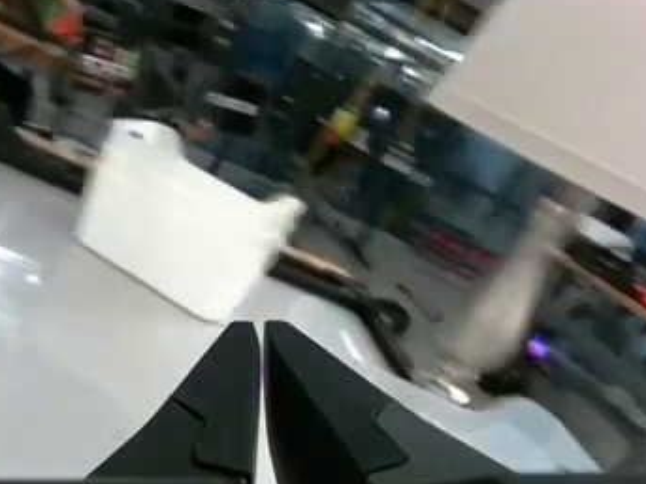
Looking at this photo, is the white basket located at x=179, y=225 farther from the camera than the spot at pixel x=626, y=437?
no
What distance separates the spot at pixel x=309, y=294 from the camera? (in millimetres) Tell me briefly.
The spot at pixel x=309, y=294 is at a depth of 819 millimetres.
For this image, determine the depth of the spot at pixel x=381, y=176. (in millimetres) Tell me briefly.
The spot at pixel x=381, y=176 has a depth from the camera of 4820 millimetres.
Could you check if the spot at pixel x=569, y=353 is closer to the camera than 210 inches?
yes
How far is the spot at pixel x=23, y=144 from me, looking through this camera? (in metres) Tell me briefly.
From the viewpoint of this photo, the spot at pixel x=23, y=144 is 0.69 metres away.
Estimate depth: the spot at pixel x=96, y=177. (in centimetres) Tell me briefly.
From the viewpoint of this photo, the spot at pixel x=96, y=177 is 57 centimetres away.
